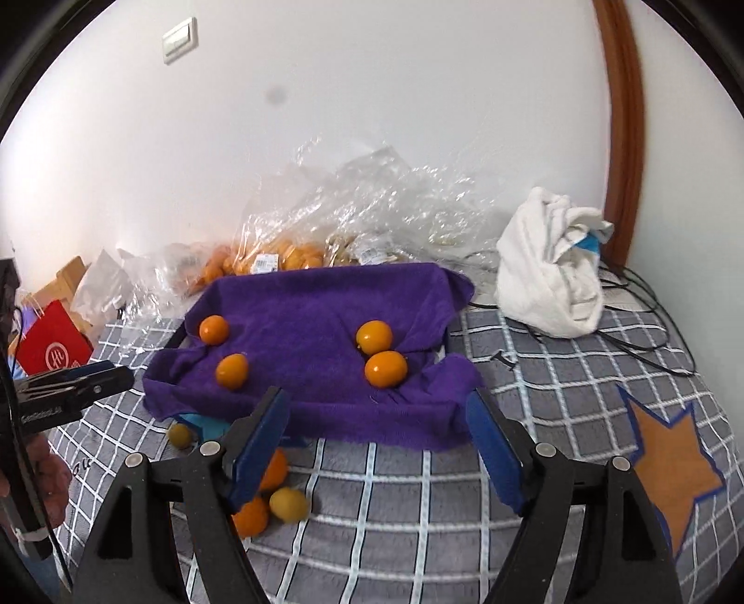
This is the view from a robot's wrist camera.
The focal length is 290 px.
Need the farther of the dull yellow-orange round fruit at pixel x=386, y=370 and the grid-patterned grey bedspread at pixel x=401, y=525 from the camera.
the dull yellow-orange round fruit
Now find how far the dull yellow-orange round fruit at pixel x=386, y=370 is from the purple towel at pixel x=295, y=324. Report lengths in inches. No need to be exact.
My estimate is 6in.
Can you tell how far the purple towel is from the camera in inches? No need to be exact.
The depth is 13in.
